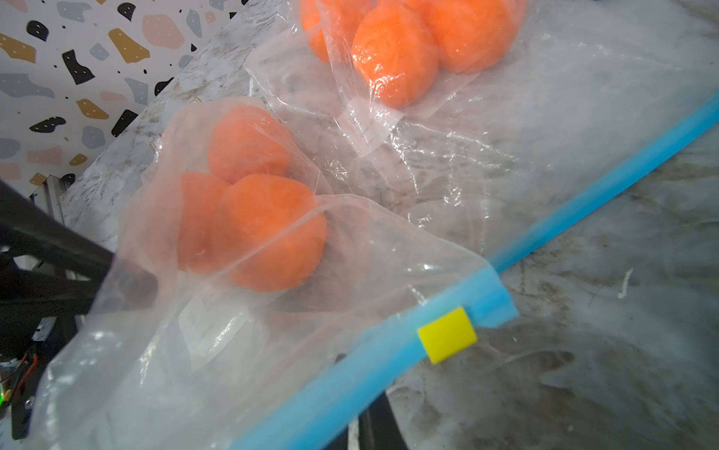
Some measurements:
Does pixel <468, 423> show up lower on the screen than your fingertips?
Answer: yes
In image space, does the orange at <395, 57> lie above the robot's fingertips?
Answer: yes
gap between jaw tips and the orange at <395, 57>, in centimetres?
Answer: 18.3cm
